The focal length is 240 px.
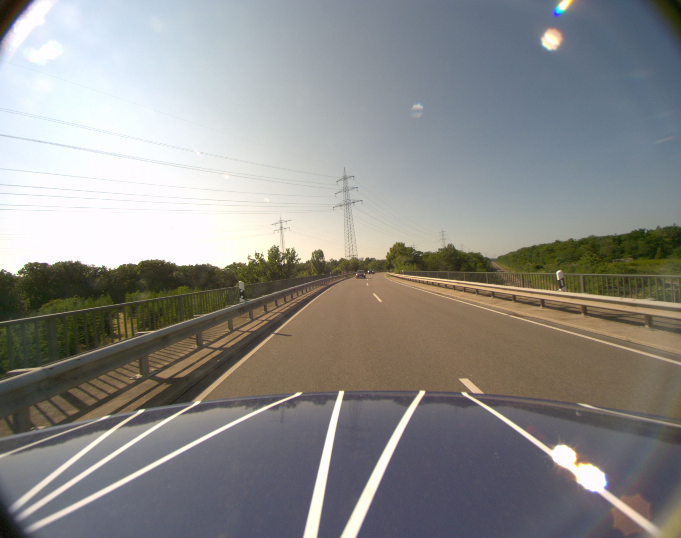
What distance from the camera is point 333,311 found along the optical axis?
9603mm

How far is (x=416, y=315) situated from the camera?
9296 millimetres

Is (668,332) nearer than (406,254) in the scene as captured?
Yes

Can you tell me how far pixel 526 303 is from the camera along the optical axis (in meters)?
7.97

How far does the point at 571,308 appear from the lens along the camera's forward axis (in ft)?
20.5

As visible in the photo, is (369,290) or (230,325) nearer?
(230,325)

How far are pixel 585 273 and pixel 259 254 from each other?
9066 cm

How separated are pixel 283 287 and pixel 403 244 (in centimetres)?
6237

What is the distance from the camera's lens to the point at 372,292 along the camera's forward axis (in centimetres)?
1958

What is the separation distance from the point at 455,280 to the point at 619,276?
60309mm

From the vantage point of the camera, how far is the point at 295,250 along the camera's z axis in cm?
2565

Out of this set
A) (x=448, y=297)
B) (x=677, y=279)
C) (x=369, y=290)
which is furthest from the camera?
(x=677, y=279)

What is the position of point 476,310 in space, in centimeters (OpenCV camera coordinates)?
(558, 163, 992)

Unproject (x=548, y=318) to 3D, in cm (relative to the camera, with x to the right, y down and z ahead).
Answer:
(655, 147, 757)

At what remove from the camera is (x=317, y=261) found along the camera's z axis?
54724mm

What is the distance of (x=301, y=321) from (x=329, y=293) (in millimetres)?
8943

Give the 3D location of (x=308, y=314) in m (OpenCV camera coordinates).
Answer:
(-1.28, 1.63, 9.21)

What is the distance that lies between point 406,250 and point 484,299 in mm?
51119

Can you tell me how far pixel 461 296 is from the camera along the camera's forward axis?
1351 centimetres

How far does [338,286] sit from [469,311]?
1532 centimetres

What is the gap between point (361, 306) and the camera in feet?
39.7

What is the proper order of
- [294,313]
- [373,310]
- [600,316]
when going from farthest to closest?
[373,310], [294,313], [600,316]

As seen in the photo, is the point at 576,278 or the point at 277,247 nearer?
the point at 277,247
